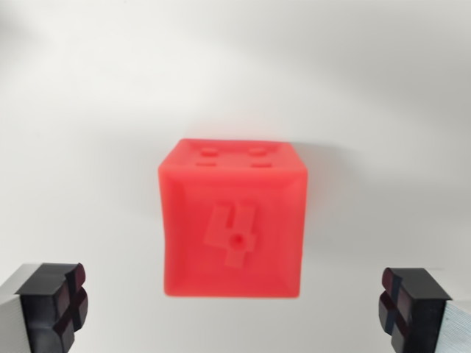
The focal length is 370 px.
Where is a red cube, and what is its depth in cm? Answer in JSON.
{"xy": [232, 195], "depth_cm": 14.2}
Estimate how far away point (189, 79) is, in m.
0.172
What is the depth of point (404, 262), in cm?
20.1
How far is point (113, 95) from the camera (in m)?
0.175
